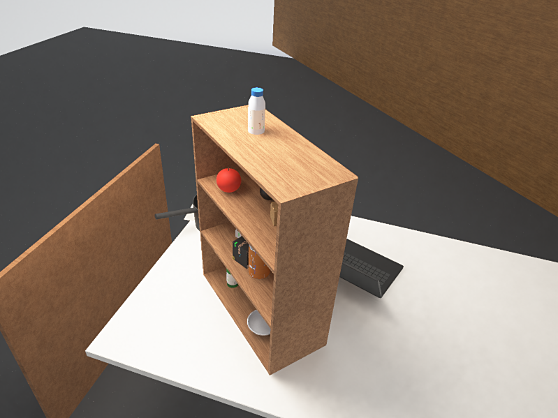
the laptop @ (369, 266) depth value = 1.7 m
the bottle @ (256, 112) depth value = 1.1 m
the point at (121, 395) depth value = 2.0 m
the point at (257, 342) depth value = 1.4 m
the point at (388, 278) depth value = 1.6 m
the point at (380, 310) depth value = 1.5 m
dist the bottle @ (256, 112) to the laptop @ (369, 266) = 0.8 m
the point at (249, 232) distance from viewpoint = 1.2 m
